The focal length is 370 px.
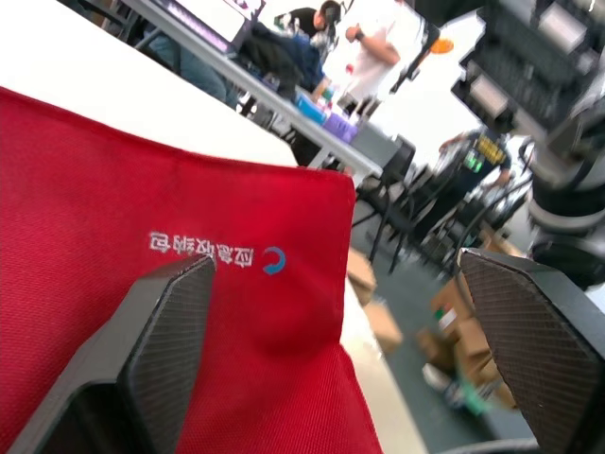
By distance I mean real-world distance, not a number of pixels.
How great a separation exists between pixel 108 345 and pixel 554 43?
0.188 metres

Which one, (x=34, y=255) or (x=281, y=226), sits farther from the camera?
(x=281, y=226)

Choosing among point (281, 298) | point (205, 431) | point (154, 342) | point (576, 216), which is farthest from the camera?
point (576, 216)

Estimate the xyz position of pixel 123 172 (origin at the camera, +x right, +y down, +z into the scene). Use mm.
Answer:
(-54, -17, 110)

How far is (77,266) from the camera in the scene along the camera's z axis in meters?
0.088

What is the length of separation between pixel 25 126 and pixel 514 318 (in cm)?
13.2

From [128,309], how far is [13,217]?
47 mm

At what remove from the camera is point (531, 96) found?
0.157 meters

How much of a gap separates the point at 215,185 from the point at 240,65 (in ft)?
3.431

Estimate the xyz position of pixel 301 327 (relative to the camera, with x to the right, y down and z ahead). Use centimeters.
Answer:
(-0.1, 3.1, 11.8)

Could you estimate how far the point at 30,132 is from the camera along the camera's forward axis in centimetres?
9.9

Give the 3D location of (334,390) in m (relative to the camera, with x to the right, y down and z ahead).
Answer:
(0.009, 0.048, 0.111)

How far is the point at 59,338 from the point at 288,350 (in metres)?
0.063

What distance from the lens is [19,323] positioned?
77 mm

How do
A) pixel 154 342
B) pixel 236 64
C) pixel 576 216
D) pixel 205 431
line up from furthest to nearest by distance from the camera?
pixel 236 64, pixel 576 216, pixel 205 431, pixel 154 342

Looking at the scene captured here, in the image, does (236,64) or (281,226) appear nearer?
(281,226)

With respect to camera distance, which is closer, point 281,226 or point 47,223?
point 47,223

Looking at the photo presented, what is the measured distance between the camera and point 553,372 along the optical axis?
6.6cm

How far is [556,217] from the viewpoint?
0.296 m

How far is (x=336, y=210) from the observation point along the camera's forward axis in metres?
0.125

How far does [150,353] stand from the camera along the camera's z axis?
0.205 feet

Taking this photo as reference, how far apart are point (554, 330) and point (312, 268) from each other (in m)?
0.070

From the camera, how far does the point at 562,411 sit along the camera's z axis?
6.3cm
